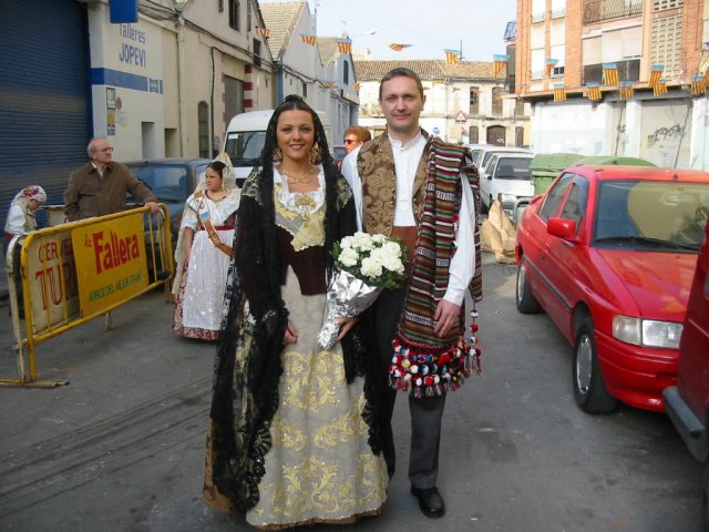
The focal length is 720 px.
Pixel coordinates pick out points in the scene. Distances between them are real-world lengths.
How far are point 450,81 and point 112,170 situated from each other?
59.3m

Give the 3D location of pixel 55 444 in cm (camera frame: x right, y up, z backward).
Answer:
(-180, -108, -431)

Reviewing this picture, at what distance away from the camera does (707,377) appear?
10.1 feet

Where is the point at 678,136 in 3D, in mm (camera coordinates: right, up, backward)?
(12209, 4863, -27000)

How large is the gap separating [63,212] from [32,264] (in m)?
2.93

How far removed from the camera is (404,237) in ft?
10.3

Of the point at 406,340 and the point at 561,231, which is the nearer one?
the point at 406,340

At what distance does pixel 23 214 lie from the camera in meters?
7.32

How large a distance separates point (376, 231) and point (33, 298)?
3.40 meters

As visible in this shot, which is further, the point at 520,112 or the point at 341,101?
the point at 520,112

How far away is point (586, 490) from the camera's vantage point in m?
3.77

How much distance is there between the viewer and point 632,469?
13.2 feet

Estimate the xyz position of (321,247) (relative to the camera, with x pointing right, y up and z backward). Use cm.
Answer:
(-14, 8, -305)

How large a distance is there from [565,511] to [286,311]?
1.75 m

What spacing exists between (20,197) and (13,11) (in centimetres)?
525

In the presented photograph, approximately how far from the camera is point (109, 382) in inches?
215

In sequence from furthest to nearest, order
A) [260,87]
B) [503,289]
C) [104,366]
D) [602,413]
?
[260,87] → [503,289] → [104,366] → [602,413]

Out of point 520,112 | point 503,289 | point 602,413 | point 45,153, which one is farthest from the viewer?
point 520,112

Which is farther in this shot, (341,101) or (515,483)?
(341,101)

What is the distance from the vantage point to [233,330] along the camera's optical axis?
3.08 m

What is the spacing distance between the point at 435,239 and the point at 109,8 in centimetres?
1227

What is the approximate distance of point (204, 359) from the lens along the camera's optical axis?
19.9 feet

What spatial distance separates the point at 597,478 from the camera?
3916 millimetres
